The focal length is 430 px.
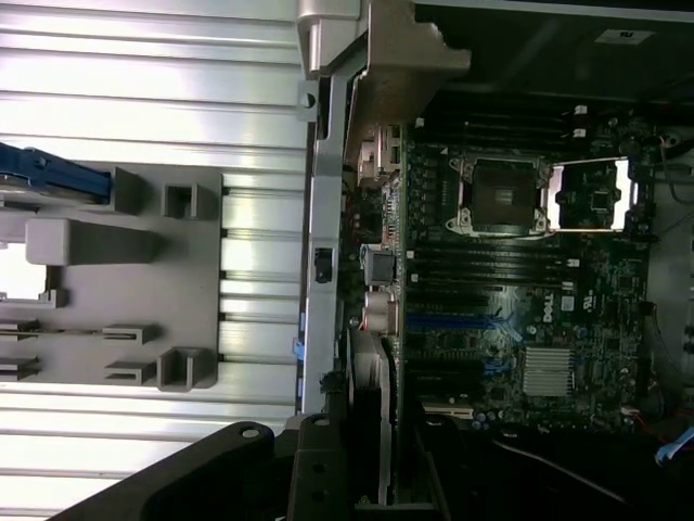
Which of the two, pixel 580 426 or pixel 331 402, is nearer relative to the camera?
pixel 331 402

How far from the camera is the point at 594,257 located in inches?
15.48

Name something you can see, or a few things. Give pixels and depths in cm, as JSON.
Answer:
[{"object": "gpu", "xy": [388, 433], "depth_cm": 12.1}]

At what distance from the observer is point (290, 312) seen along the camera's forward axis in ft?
1.339

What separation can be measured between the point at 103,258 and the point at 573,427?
43.2 cm

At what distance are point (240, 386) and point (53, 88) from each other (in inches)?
13.20

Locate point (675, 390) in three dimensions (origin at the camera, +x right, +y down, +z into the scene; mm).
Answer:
(311, 118, 399)

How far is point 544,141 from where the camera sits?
387mm

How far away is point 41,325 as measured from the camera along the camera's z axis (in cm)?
39.9

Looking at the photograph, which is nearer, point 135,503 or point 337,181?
point 135,503

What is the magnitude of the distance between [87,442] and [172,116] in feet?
1.069

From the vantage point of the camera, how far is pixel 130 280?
401 millimetres

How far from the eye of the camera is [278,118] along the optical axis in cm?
40.2

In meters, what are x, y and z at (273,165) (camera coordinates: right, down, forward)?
(-0.068, -0.095, 0.404)

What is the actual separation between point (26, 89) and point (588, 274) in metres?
0.557

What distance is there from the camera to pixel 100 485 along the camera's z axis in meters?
0.413

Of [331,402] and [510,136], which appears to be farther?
[510,136]

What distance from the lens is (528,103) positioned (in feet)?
1.269
